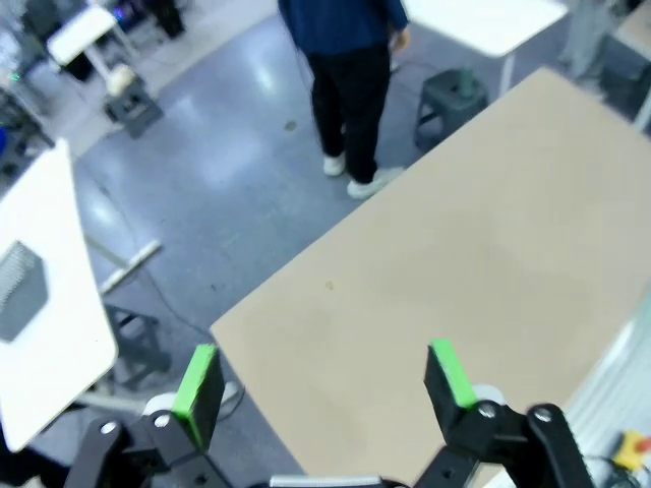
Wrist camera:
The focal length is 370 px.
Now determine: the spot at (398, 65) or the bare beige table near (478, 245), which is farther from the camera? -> I'd go with the spot at (398, 65).
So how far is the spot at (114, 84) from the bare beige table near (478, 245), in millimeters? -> 2739 mm
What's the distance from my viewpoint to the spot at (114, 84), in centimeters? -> 226.2 cm.
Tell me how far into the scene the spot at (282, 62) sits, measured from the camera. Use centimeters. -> 263.2 cm, roughly.
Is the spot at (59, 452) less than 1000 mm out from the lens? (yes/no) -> no
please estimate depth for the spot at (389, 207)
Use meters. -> About 0.797 m.
